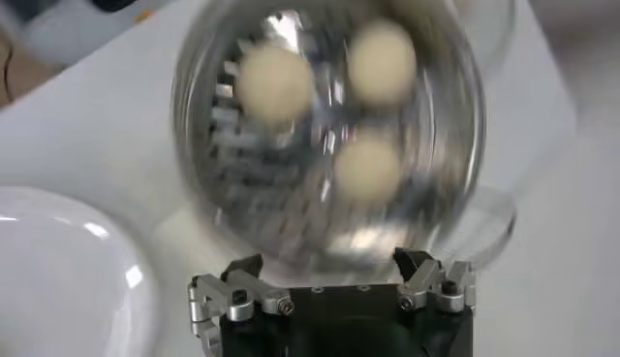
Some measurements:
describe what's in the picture A gripper faces a shiny metal pot-like container with three pale round items in it, with a white plate to the left on a white table.
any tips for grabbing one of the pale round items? grip gently around the sides, don't squeeze
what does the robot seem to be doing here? probably moving round food items into or out of a metal steamer
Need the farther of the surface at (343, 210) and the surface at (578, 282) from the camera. The surface at (578, 282).
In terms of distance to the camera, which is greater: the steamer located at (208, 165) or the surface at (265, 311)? The steamer located at (208, 165).
